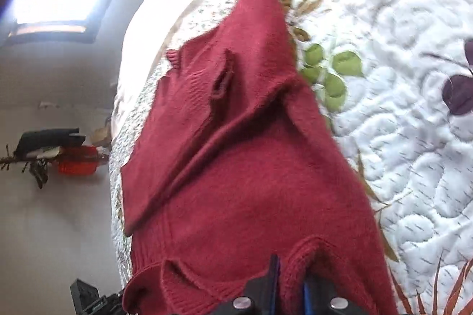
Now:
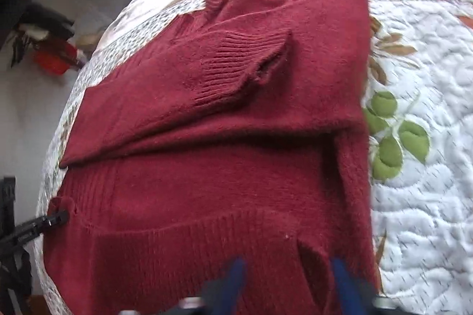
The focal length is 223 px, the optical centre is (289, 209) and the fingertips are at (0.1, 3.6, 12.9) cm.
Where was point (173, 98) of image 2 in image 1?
[179, 140]
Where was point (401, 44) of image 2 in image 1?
[311, 1]
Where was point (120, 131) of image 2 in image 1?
[156, 182]
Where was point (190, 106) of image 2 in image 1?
[191, 138]
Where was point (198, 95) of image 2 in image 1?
[193, 128]
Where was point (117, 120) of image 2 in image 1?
[153, 176]
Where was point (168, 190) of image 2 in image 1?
[202, 203]
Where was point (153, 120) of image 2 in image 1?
[174, 161]
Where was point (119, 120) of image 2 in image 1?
[153, 175]
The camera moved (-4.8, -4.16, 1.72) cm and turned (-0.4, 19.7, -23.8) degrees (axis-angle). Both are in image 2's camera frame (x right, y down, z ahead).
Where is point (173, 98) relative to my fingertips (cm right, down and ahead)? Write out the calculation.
In image 1: (179, 140)
Lens distortion: too large to triangulate
Estimated depth ≈ 15.6 cm
Right of the camera ≈ -10.0 cm
Down from the camera ≈ -9.6 cm
Offset = (right, down, depth) − fingertips = (-10.0, -9.6, 15.6) − (0.1, 3.6, 12.9) = (-10.1, -13.2, 2.7) cm
Would the fingertips close on that exact spot? no
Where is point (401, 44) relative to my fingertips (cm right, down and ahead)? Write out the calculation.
In image 1: (311, 1)
Lens distortion: significant, but it mostly cancels in the depth
With the camera's turn undone = (311, 1) rotated by (0.4, -19.7, 23.8) degrees = (317, 17)
Parallax in x = 317 − 401 = -84 px
Pixels from centre = 317 − 289 = 28 px
Depth = (focal length × move right − pixels from centre × move ahead) / parallax = (223 × (-4.8) − 28 × 1.72) / (-84) = (-1070.4 − 48.16) / (-84) = -1118.56 / (-84) = 13.3 cm
Right of the camera ≈ 9.6 cm
Down from the camera ≈ -14.1 cm
Offset = (right, down, depth) − fingertips = (9.6, -14.1, 13.3) − (0.1, 3.6, 12.9) = (9.5, -17.7, 0.4) cm
Would the fingertips close on that exact spot? no
